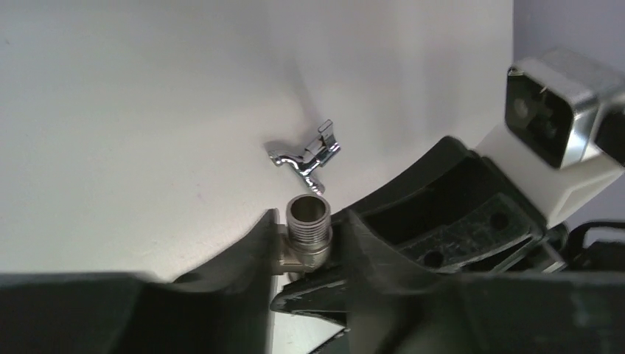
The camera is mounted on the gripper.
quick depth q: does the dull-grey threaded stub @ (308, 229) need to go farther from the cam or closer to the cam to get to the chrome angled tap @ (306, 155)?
farther
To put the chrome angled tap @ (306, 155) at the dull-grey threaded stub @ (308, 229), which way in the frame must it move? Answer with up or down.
down
